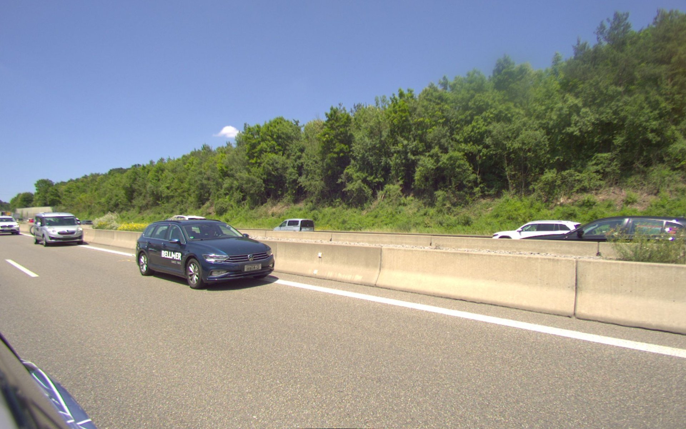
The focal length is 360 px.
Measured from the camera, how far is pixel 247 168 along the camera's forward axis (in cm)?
6151

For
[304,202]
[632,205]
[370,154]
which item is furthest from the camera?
[304,202]

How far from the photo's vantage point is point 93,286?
26.3 feet

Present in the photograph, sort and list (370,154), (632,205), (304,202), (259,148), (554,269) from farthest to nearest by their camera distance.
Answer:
(259,148), (304,202), (370,154), (632,205), (554,269)

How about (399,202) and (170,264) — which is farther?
(399,202)

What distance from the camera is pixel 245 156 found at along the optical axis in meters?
63.3

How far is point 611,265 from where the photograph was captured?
196 inches

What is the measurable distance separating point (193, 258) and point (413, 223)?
3109 cm

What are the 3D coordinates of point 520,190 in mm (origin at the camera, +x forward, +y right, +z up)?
(34711, 17790, 2158)

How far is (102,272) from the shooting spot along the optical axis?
10.0 meters

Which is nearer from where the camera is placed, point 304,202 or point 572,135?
point 572,135

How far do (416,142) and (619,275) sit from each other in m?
37.5

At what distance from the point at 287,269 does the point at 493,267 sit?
5.12 metres

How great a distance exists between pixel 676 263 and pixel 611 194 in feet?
100

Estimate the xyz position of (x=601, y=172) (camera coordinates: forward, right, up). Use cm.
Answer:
(2947, 2178, 330)

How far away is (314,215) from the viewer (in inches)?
1873

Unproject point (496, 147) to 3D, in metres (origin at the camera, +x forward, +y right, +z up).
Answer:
(36.94, 16.46, 6.63)

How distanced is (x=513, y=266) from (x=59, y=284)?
972cm

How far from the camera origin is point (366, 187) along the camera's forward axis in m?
45.4

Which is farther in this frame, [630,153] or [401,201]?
[401,201]

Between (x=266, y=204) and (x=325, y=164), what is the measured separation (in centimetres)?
1534

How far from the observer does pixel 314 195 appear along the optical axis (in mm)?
48582

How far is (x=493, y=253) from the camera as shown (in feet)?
23.6
